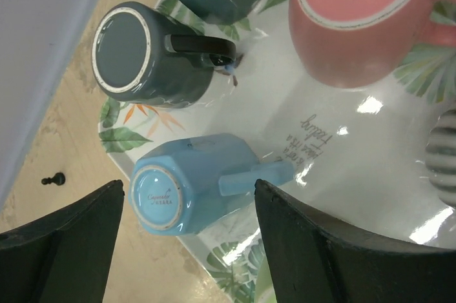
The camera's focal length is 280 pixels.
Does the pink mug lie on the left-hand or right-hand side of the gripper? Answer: Right
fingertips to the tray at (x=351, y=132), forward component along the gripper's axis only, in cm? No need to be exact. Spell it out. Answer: Nine centimetres
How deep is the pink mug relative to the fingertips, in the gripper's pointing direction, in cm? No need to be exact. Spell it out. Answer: Five centimetres
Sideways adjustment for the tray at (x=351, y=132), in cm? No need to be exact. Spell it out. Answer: Right by thirteen centimetres
